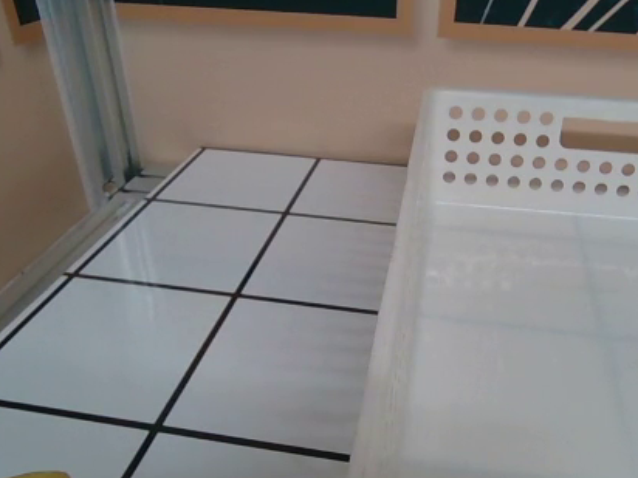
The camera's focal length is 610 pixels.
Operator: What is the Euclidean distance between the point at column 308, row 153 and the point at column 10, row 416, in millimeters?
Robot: 311
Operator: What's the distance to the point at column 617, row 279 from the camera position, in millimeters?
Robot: 345
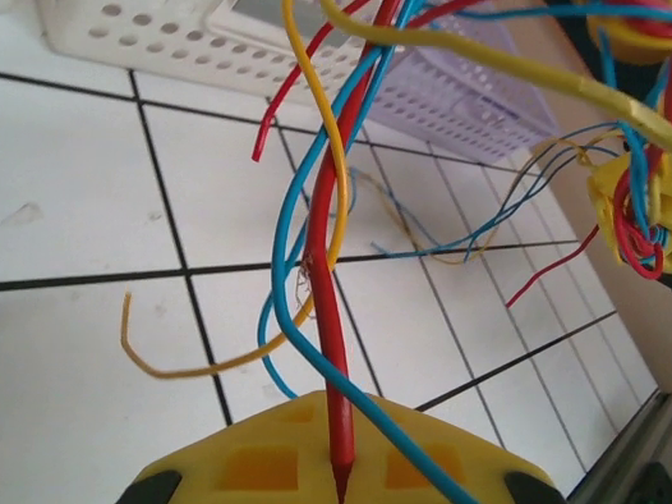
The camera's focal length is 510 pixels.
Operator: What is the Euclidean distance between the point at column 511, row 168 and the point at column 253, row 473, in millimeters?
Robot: 612
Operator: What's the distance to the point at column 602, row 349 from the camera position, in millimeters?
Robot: 555
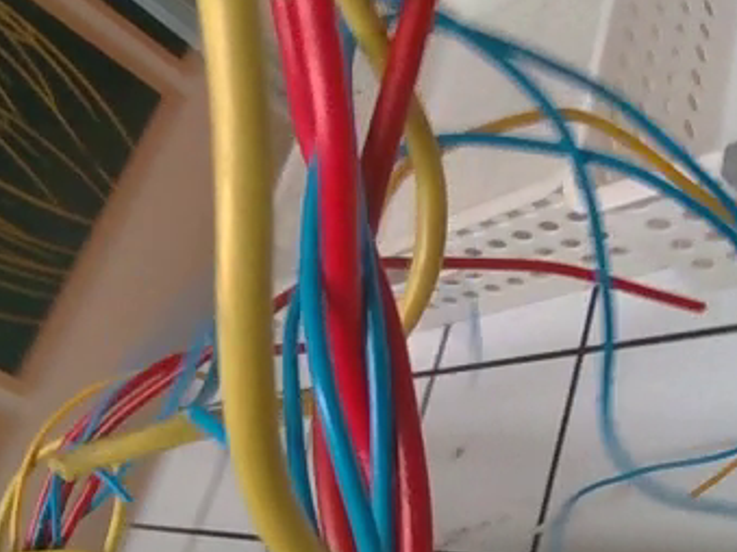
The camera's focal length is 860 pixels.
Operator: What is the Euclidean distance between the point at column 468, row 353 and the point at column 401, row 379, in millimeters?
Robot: 386
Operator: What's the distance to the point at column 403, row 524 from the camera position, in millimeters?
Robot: 70
